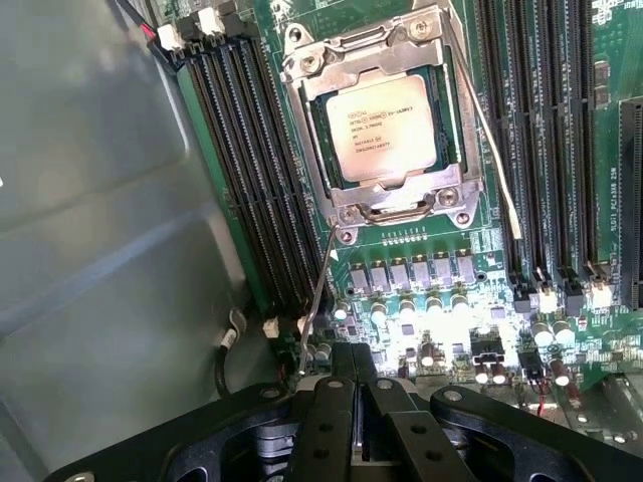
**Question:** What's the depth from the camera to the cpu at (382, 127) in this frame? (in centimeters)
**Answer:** about 17.0 centimeters

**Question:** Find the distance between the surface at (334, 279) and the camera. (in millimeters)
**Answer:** about 215 millimeters

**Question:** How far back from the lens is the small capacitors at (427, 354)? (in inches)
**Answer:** about 8.3 inches

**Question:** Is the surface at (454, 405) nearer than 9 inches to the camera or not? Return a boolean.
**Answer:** true

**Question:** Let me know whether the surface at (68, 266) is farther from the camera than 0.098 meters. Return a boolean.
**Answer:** true

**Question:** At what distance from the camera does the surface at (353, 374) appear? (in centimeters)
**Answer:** about 11.8 centimeters

